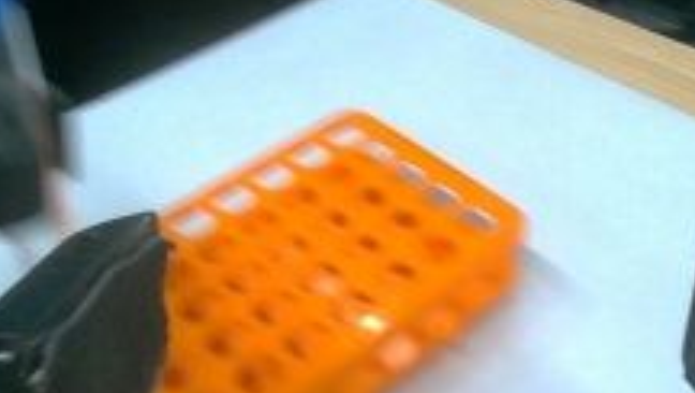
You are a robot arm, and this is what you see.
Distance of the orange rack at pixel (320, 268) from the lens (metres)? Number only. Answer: 0.294
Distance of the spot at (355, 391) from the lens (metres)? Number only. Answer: 0.279
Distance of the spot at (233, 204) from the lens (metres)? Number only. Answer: 0.381
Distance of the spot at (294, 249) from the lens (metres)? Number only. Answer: 0.307
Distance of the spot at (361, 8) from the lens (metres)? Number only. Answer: 0.555
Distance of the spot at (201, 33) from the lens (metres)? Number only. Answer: 1.206
